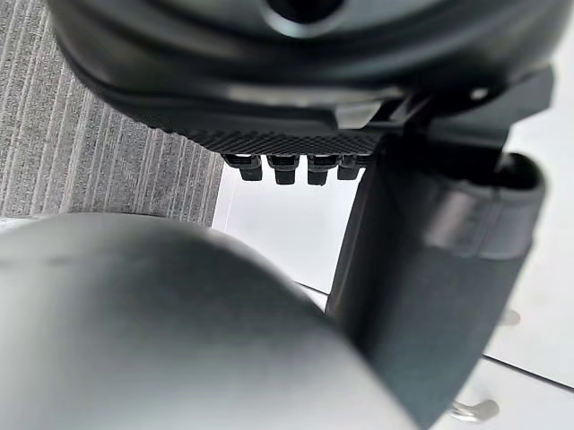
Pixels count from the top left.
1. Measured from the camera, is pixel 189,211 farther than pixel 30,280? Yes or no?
Yes.
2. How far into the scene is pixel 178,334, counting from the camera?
5.5 centimeters.
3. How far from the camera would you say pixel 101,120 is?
55.0 centimeters.
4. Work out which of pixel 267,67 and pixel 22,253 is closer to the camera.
Pixel 267,67.
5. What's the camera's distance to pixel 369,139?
6.2 centimeters.
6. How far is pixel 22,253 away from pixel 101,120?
60.1 centimeters.
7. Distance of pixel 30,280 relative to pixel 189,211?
63.2 centimeters.
